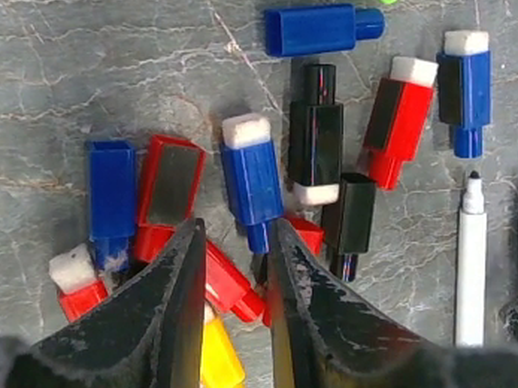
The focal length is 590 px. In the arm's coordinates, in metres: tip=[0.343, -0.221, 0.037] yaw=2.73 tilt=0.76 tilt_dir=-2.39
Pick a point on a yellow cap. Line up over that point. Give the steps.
Yellow cap: at (223, 372)
Going straight down, the gripper lands at: (207, 208)
Gap right in the picture ≈ 0.001 m
Gap up in the picture ≈ -0.048 m
Picture right, in the arm's axes = (cos(yaw), sin(yaw)) = (cos(2.73), sin(2.73)) = (-0.916, 0.400)
Picture up, in the arm's axes = (-sin(yaw), cos(yaw)) = (-0.400, -0.916)
Move = gap right · picture right + gap up · picture up = 0.001 · (-0.916, 0.400) + (-0.048) · (-0.400, -0.916) = (0.018, 0.044) m
New position = tip + move = (0.343, -0.221) + (0.018, 0.044) = (0.361, -0.177) m
Length of the move = √(0.018² + 0.044²) = 0.048 m
Lined up before moving (within 0.02 m)? 0.048 ≥ 0.02, so no
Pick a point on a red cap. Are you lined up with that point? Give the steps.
Red cap: at (230, 285)
Going straight down, the gripper lands at: (207, 208)
Gap right in the picture ≈ 0.003 m
Gap up in the picture ≈ -0.020 m
Picture right, in the arm's axes = (cos(yaw), sin(yaw)) = (cos(2.73), sin(2.73)) = (-0.916, 0.400)
Picture up, in the arm's axes = (-sin(yaw), cos(yaw)) = (-0.400, -0.916)
Move = gap right · picture right + gap up · picture up = 0.003 · (-0.916, 0.400) + (-0.020) · (-0.400, -0.916) = (0.005, 0.020) m
New position = tip + move = (0.343, -0.221) + (0.005, 0.020) = (0.348, -0.201) m
Length of the move = √(0.005² + 0.020²) = 0.021 m
Lined up (within 0.02 m)? 0.021 ≥ 0.02, so no
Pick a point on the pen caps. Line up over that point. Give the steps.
Pen caps: at (253, 173)
Going straight down, the gripper lands at: (207, 208)
Gap right in the picture ≈ 0.010 m
Gap up in the picture ≈ 0.012 m
Picture right, in the arm's axes = (cos(yaw), sin(yaw)) = (cos(2.73), sin(2.73)) = (-0.916, 0.400)
Picture up, in the arm's axes = (-sin(yaw), cos(yaw)) = (-0.400, -0.916)
Move = gap right · picture right + gap up · picture up = 0.010 · (-0.916, 0.400) + 0.012 · (-0.400, -0.916) = (-0.014, -0.007) m
New position = tip + move = (0.343, -0.221) + (-0.014, -0.007) = (0.329, -0.228) m
Length of the move = √((-0.014)² + (-0.007)²) = 0.016 m
Lined up before moving (within 0.02 m)? 0.016 < 0.02, so yes
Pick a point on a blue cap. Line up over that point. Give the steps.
Blue cap: at (323, 29)
Going straight down, the gripper lands at: (207, 208)
Gap right in the picture ≈ 0.030 m
Gap up in the picture ≈ 0.051 m
Picture right, in the arm's axes = (cos(yaw), sin(yaw)) = (cos(2.73), sin(2.73)) = (-0.916, 0.400)
Picture up, in the arm's axes = (-sin(yaw), cos(yaw)) = (-0.400, -0.916)
Move = gap right · picture right + gap up · picture up = 0.030 · (-0.916, 0.400) + 0.051 · (-0.400, -0.916) = (-0.048, -0.035) m
New position = tip + move = (0.343, -0.221) + (-0.048, -0.035) = (0.295, -0.256) m
Length of the move = √((-0.048)² + (-0.035)²) = 0.059 m
Lined up before moving (within 0.02 m)? 0.059 ≥ 0.02, so no
